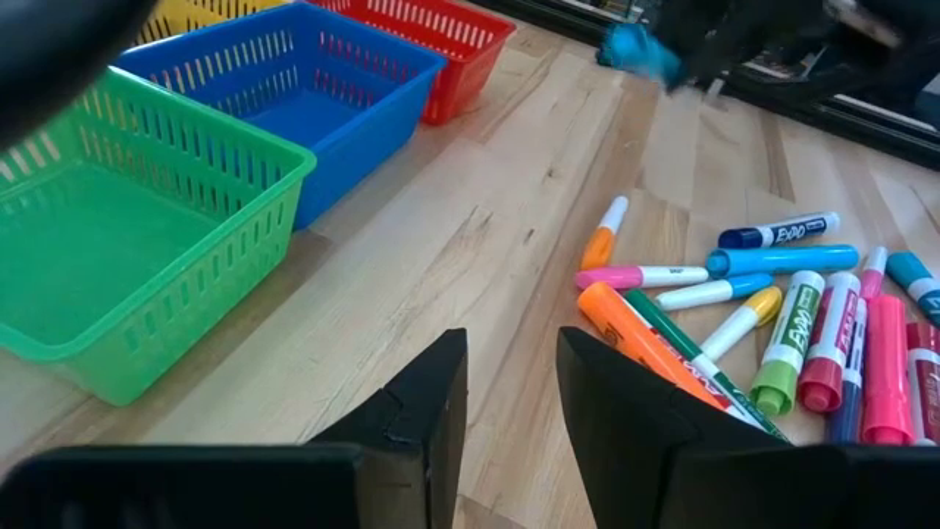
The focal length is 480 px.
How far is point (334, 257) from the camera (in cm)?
23.6
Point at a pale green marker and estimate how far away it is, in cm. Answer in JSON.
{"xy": [782, 365], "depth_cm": 22.5}
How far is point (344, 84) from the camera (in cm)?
32.8
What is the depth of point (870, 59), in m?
0.26
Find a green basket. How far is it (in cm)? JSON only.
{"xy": [152, 188], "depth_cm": 22.9}
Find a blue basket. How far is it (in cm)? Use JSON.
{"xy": [295, 68], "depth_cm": 32.7}
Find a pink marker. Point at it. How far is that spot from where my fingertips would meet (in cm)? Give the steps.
Where the fingertips would meet: at (517, 352), depth ≈ 11.0 cm
Pink marker: at (886, 423), depth ≈ 21.3 cm
Ahead = object depth − fingertip depth = 21.3 − 11.0 = 10.3 cm
Right of the fingertips ≈ 17.7 cm
Down from the fingertips ≈ 5.1 cm
Distance = √(ahead² + right² + down²) = √(10.3² + 17.7² + 5.1²) = 21.1 cm
